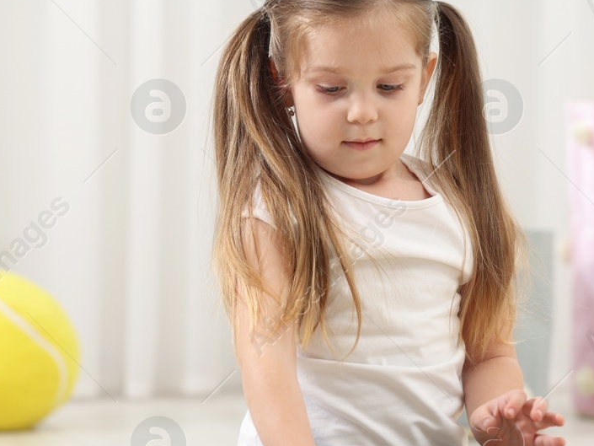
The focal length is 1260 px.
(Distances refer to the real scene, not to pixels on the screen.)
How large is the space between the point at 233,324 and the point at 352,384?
0.10m

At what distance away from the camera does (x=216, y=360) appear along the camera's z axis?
6.45 ft

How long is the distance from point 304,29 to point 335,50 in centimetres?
3

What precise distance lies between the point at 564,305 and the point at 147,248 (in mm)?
682

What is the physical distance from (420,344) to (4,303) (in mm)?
835

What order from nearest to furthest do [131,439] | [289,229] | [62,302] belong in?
[289,229], [131,439], [62,302]

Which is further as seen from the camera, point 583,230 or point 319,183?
point 583,230

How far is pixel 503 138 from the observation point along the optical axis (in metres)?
2.05

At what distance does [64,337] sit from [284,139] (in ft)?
2.72

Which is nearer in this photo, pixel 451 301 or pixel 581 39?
pixel 451 301

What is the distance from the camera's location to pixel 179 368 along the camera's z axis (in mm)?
1991

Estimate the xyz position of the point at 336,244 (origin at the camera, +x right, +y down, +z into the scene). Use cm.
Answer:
(3, 1, 88)

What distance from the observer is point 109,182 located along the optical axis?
196 cm

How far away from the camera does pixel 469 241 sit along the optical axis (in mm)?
959

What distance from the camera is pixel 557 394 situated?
2.05 metres

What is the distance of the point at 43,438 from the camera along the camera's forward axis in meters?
1.58

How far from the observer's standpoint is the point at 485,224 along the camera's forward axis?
38.5 inches

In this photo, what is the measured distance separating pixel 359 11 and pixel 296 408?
0.90 ft

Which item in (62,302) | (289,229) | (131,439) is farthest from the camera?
(62,302)

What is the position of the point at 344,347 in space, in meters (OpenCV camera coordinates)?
(0.03, 0.09, 0.89)

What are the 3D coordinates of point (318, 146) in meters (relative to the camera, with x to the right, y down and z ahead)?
(0.02, -0.05, 0.90)

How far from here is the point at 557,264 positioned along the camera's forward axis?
1926 millimetres
